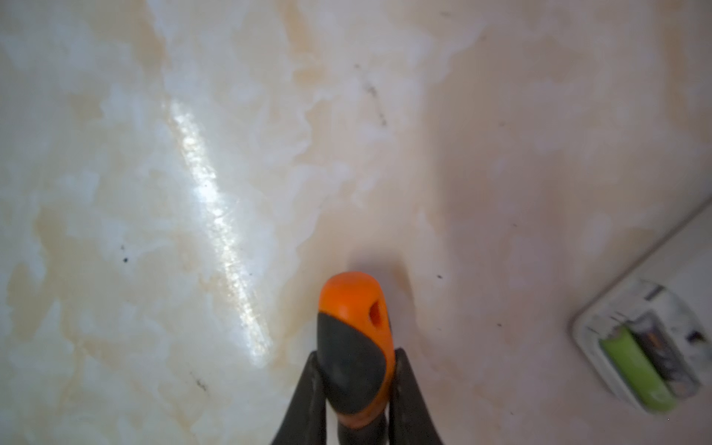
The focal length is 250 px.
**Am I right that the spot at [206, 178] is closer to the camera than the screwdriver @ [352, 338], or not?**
no

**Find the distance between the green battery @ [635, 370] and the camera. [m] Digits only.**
0.103

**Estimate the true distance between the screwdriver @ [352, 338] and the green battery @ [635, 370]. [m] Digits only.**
0.125

